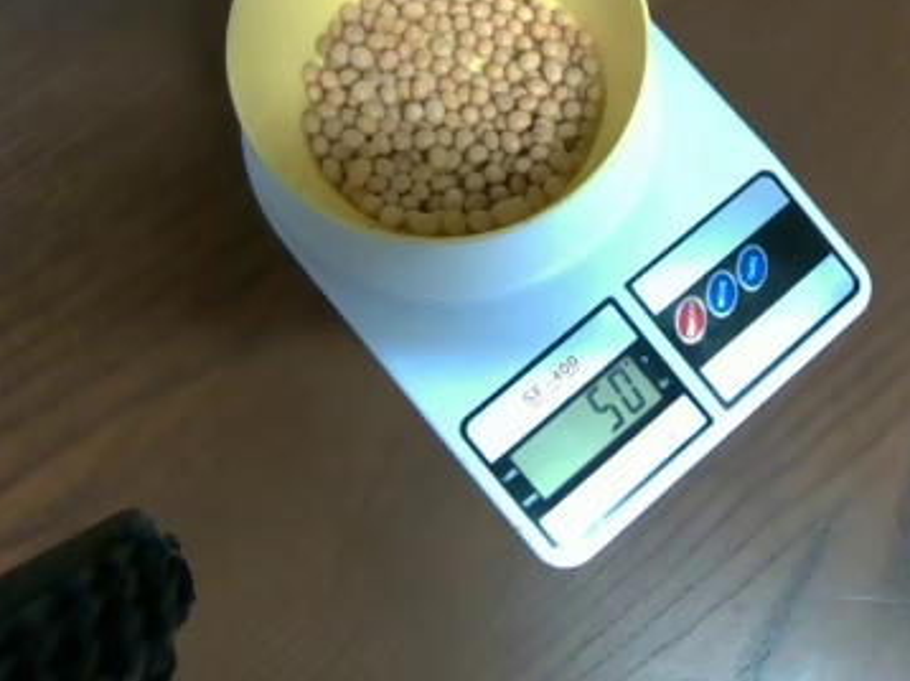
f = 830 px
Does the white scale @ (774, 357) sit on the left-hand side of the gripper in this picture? no
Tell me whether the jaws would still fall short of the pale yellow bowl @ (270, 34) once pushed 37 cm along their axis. no
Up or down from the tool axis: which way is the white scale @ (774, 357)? down
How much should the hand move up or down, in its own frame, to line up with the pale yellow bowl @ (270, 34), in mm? up: 26 mm
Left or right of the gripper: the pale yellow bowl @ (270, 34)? left
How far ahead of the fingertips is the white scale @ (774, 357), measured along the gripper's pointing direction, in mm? 174 mm
